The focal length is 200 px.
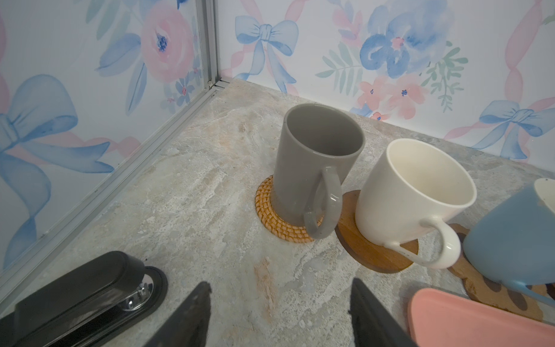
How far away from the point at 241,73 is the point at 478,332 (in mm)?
562

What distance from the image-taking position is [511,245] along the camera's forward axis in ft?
0.692

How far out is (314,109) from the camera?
214 mm

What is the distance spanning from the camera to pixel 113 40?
269 millimetres

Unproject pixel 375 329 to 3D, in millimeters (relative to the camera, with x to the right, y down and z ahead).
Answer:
(33, 50, 69)

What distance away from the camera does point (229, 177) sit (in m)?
0.285

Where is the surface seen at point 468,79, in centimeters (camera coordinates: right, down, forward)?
(37.8, -17.5, 40.1)

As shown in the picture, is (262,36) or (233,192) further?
(262,36)

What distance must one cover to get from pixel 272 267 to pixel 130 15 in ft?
1.202

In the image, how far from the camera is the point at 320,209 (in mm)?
212

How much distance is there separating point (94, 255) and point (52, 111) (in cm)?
15.7

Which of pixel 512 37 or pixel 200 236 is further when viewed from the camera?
pixel 512 37

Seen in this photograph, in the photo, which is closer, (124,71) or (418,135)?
(124,71)

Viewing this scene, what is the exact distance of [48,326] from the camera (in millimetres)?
125

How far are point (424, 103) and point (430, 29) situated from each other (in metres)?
0.133

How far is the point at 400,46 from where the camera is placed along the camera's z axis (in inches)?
15.56

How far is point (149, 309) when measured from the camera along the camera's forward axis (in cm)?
17.3
